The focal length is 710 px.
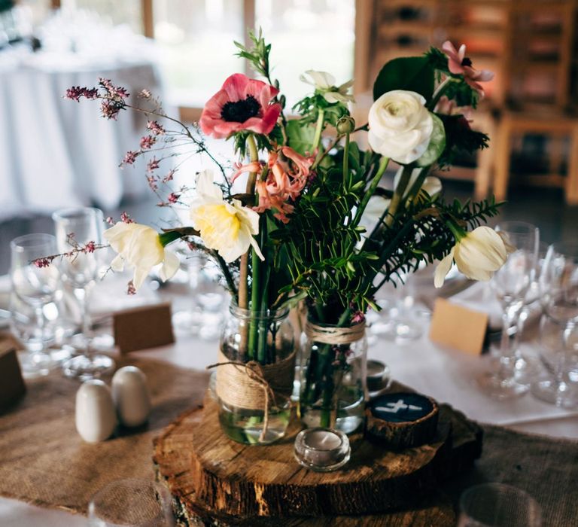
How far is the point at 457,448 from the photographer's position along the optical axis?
0.99 metres

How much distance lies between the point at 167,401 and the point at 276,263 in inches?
18.8

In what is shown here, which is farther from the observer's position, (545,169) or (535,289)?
(545,169)

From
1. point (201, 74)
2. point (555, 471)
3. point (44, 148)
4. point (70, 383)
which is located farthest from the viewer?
point (201, 74)

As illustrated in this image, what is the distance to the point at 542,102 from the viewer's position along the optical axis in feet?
17.4

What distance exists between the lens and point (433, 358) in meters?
1.36

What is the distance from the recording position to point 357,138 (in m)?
5.64

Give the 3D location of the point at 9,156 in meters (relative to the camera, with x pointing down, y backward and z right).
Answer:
(-0.59, -3.94, -1.56)

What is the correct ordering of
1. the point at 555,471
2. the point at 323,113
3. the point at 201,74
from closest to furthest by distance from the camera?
the point at 323,113, the point at 555,471, the point at 201,74

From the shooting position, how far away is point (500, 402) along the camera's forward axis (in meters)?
1.22

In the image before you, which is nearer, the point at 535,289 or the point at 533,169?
the point at 535,289

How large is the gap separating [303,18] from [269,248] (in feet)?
19.9

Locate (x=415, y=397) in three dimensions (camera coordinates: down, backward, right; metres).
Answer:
(0.19, -1.00, 0.18)

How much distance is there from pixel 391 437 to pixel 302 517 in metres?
0.16

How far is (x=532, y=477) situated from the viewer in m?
1.03

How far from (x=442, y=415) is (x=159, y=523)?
1.63ft

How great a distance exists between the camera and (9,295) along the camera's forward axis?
1.54m

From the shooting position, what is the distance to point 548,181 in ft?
16.5

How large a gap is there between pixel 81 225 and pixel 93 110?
113 inches

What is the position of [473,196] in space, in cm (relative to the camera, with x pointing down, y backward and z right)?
(-47, -496, 129)

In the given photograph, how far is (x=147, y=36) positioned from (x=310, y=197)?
21.5ft

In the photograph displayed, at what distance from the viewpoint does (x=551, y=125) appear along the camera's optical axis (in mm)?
4574
